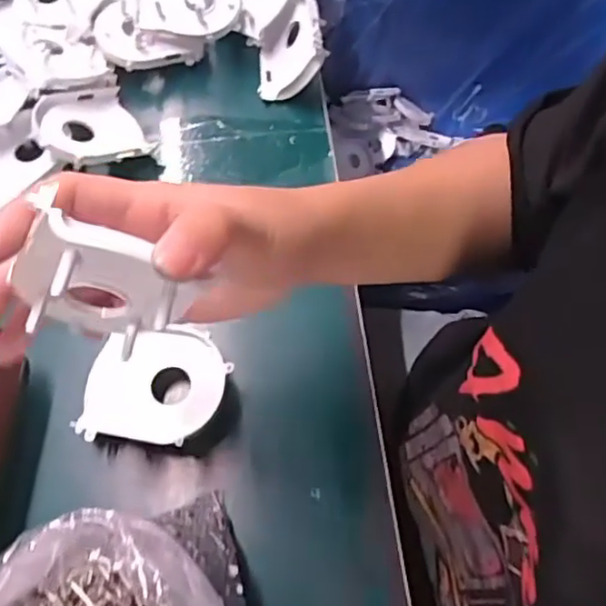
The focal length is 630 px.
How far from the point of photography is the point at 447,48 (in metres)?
0.880

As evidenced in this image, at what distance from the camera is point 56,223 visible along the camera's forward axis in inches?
7.59

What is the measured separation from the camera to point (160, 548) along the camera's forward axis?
0.908 feet

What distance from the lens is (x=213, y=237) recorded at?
0.205 meters

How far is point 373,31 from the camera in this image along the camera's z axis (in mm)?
855

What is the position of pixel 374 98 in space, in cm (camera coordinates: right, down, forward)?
(11.0, -31.8, 94.1)

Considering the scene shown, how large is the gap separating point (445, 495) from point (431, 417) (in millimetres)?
41

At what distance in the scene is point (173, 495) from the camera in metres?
0.429

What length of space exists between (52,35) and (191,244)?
36.0cm

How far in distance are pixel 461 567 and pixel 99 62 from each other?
0.414m

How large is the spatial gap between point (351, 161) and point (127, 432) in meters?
0.656

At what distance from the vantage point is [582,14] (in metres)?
0.838

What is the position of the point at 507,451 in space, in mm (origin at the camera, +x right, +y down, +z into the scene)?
(81, 57, 272)

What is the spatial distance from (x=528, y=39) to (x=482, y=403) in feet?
2.512

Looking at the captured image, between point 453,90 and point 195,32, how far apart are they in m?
0.582

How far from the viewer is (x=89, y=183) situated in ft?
0.765

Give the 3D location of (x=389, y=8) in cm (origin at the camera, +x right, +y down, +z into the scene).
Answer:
(11.9, -40.7, 82.2)

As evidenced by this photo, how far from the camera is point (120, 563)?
272mm
